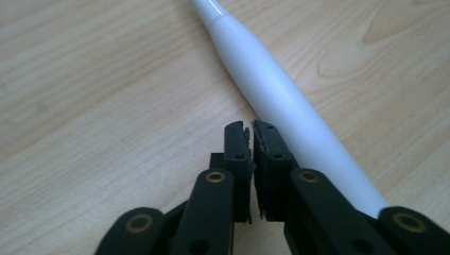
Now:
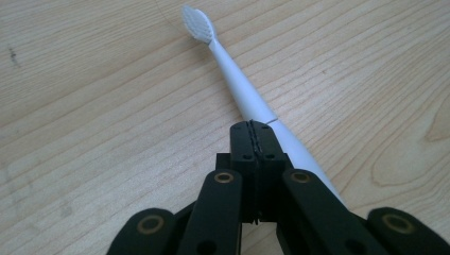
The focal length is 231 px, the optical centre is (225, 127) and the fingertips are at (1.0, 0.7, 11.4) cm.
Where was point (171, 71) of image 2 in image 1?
out of view
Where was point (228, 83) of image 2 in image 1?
out of view
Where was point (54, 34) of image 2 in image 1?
out of view
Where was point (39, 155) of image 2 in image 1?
[12, 63]
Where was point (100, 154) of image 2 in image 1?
[72, 61]
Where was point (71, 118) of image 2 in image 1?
[41, 31]
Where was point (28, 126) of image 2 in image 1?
out of view
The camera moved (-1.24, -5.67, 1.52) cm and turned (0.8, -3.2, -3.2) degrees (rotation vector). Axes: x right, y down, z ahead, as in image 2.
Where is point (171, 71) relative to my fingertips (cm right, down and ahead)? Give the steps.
Match in image 1: out of view, so can't triangulate
Depth by eye ~ 14.0 cm
Right of the camera = (x - centre x) * depth / focal length = (171 - 225) * 14.0 / 231 = -3.3 cm
Down from the camera = (y - centre y) * depth / focal length = (71 - 127) * 14.0 / 231 = -3.4 cm
Offset = (right, down, depth) - fingertips = (-3.3, -3.4, 14.0) - (1.0, 0.7, 11.4) = (-4.3, -4.1, 2.6) cm
Between the fingers? no
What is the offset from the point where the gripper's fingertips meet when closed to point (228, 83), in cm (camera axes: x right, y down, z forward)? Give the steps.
Match in image 1: out of view, so can't triangulate
Depth by eye ~ 12.4 cm
Right of the camera = (x - centre x) * depth / focal length = (228 - 225) * 12.4 / 231 = 0.2 cm
Down from the camera = (y - centre y) * depth / focal length = (83 - 127) * 12.4 / 231 = -2.4 cm
Offset = (right, down, depth) - fingertips = (0.2, -2.4, 12.4) - (1.0, 0.7, 11.4) = (-0.8, -3.1, 1.0) cm
Between the fingers? no
